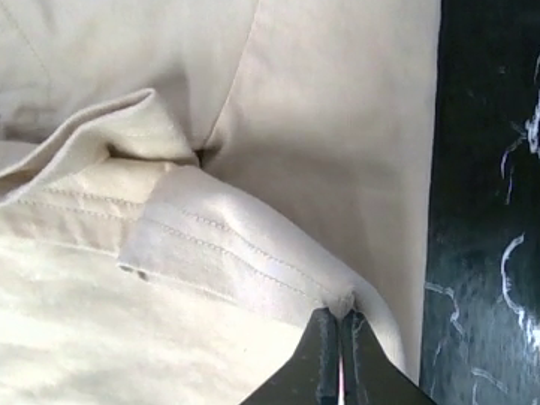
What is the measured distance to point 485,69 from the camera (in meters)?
0.190

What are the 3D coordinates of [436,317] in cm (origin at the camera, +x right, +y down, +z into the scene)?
(6.3, 4.4, 21.6)

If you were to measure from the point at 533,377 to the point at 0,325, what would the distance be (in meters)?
0.221

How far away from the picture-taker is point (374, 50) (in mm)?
192

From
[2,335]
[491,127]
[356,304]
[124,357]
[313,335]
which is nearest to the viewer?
[313,335]

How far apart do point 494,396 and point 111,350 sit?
15.5cm

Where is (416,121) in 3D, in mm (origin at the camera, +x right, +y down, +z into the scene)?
(49, -27, 195)

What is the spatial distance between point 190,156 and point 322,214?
0.055 meters

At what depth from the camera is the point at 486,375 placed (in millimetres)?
213

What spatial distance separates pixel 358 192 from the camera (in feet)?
0.674

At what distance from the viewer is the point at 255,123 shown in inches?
8.43

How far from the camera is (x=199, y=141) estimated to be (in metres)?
0.226

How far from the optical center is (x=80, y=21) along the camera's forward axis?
23.2cm

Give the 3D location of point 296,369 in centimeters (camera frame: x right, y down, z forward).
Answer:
(0.5, 2.9, 10.1)

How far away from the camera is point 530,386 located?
0.207 metres

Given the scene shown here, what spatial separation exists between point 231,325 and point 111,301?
5.6cm

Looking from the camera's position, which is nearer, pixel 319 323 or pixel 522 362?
pixel 319 323

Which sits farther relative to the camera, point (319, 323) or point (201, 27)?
point (201, 27)

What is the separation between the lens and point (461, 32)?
19.0cm

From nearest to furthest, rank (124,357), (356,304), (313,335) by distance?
(313,335)
(356,304)
(124,357)

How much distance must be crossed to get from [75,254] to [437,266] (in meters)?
0.139

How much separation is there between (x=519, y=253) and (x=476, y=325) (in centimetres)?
3.3

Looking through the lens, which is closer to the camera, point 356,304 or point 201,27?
point 356,304
